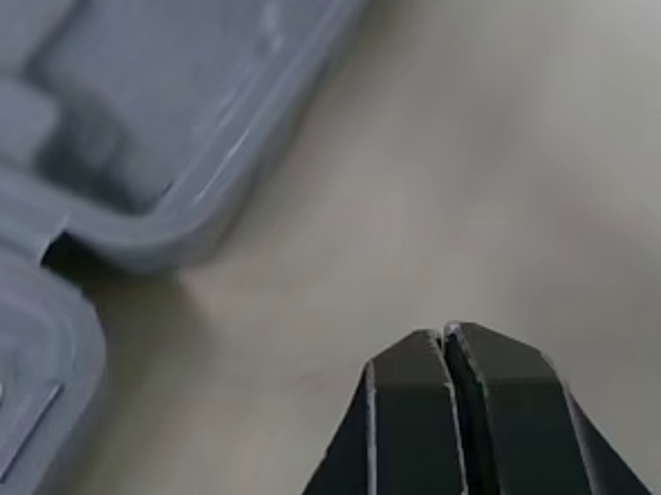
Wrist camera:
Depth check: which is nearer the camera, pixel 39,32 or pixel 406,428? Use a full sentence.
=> Comparing pixel 39,32 with pixel 406,428, the nearer to the camera is pixel 406,428.
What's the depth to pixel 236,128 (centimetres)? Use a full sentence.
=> The distance between the lens and pixel 236,128 is 14.9 cm.
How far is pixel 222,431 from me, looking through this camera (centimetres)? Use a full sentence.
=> The distance between the lens and pixel 222,431 is 13.4 cm.
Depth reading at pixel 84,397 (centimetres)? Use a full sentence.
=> In camera coordinates, pixel 84,397 has a depth of 12.4 cm.
